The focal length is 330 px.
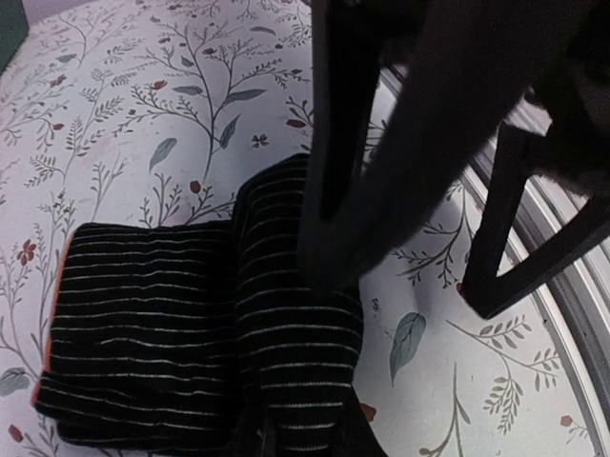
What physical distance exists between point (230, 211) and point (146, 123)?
91mm

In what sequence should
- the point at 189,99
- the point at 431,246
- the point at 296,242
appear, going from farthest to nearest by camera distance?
1. the point at 189,99
2. the point at 431,246
3. the point at 296,242

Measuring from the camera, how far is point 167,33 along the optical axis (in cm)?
25.2

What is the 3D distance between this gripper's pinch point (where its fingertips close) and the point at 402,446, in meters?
0.048

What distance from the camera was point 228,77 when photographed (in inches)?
8.25

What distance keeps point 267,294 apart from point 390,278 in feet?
0.239

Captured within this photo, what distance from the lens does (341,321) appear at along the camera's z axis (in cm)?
7.8

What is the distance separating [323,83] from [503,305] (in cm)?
9.3

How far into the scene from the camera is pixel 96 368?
75 mm

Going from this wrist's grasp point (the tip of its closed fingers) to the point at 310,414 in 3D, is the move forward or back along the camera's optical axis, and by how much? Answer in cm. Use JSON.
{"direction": "back", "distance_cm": 2.6}

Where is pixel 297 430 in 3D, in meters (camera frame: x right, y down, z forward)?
(-0.001, 0.047, 0.063)

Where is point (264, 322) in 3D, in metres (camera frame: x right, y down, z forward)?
(-0.009, 0.024, 0.076)

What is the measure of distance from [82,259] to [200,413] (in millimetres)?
64

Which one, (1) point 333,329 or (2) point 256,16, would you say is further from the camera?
(2) point 256,16

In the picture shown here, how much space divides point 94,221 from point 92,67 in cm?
17.8

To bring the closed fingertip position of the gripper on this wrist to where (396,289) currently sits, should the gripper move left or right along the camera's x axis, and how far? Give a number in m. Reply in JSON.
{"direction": "right", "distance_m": 0.040}

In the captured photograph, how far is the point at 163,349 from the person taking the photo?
0.084 meters

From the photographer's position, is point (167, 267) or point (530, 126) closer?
point (167, 267)

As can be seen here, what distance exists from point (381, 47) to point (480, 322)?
0.393 ft

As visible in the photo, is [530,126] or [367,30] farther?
[530,126]

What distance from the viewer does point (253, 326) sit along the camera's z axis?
7.7 cm

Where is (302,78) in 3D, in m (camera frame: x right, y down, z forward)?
(0.000, -0.102, 0.213)

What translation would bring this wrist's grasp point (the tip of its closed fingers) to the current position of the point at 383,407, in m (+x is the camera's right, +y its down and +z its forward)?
(0.030, 0.017, 0.012)

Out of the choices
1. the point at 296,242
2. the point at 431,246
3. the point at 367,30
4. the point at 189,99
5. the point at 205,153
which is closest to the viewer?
the point at 367,30

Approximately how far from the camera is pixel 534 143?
3.93 inches

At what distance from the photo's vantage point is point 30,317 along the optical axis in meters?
0.110

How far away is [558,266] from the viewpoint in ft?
0.271
